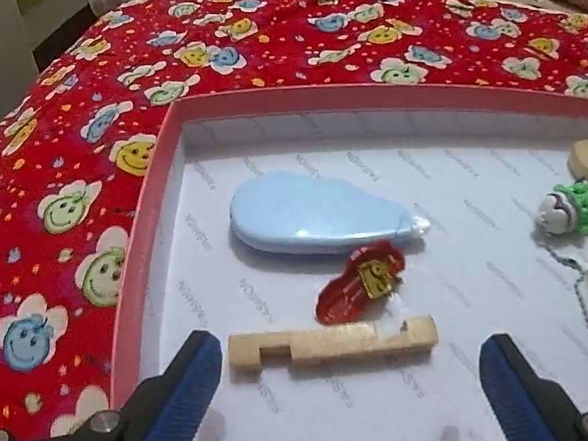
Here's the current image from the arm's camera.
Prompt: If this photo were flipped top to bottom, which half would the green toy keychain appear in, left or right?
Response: right

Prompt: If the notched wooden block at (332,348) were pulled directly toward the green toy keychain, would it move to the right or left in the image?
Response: right

